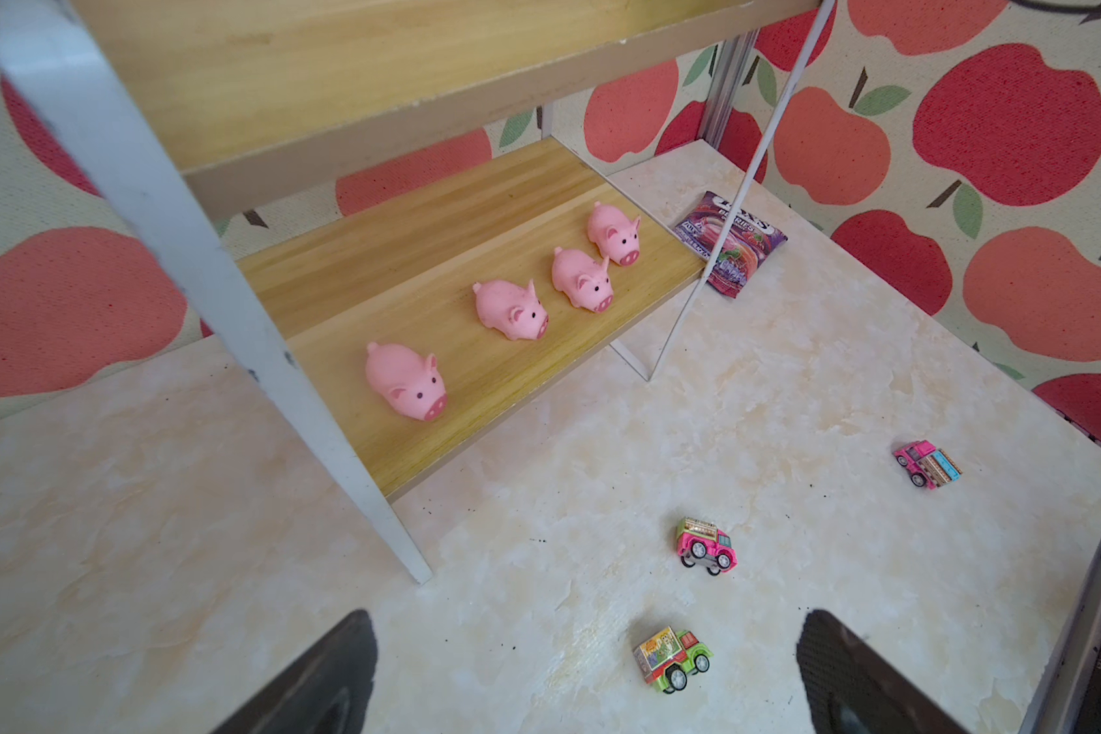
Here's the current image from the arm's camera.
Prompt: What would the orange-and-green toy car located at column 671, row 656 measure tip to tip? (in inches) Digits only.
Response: 1.9

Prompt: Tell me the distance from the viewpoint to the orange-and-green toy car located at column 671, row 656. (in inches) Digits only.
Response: 12.9

